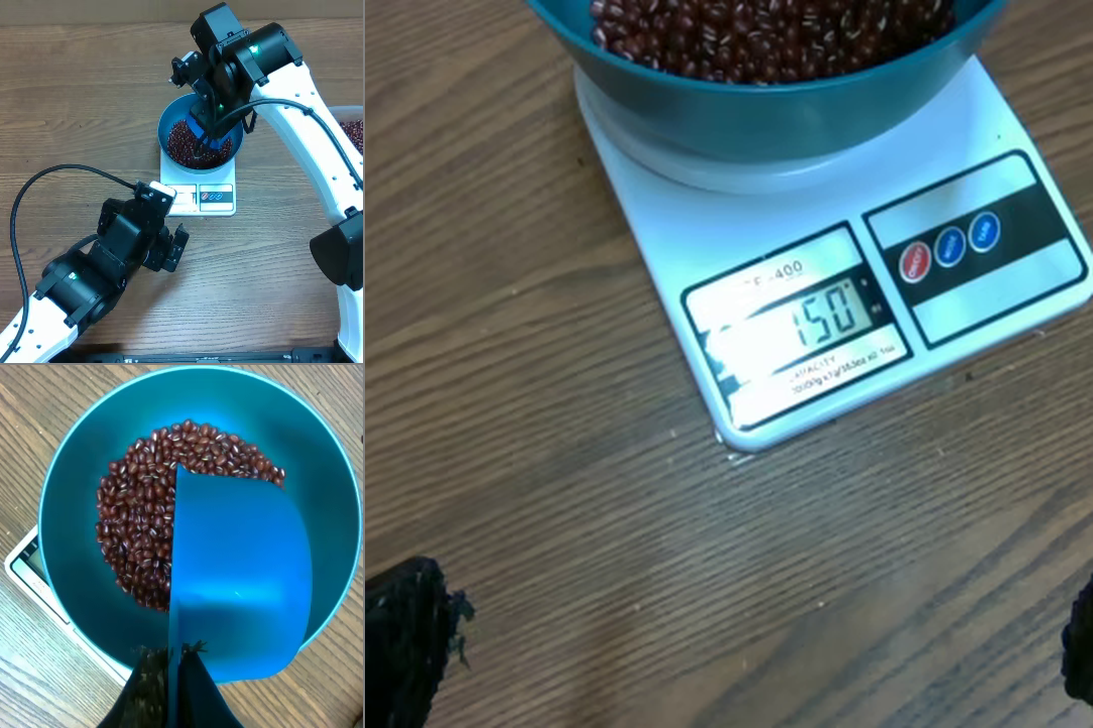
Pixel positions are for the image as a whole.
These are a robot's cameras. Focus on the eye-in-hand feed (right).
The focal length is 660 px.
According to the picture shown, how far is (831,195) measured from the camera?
241 mm

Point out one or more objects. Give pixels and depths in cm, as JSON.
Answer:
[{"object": "scale", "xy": [974, 304], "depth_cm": 23.1}, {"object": "bowl", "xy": [772, 112], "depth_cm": 17.3}]

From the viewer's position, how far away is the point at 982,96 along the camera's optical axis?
24.7cm

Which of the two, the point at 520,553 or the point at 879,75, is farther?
the point at 520,553

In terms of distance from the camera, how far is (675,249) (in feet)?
0.80

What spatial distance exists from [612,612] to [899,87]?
189 mm

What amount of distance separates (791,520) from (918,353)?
0.07 meters

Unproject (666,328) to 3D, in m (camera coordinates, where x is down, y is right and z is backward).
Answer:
(-0.014, -0.023, -0.256)

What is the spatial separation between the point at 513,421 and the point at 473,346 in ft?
0.12

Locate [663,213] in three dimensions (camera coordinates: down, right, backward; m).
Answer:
(-0.056, -0.024, -0.247)

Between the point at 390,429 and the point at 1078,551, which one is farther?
the point at 390,429

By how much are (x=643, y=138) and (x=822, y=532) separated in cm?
15.2

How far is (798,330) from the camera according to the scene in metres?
0.23

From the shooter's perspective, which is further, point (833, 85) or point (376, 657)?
point (833, 85)

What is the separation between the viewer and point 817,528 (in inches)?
9.05

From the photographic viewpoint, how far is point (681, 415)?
0.25m

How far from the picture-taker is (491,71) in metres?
0.30

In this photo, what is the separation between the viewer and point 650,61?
0.22 m
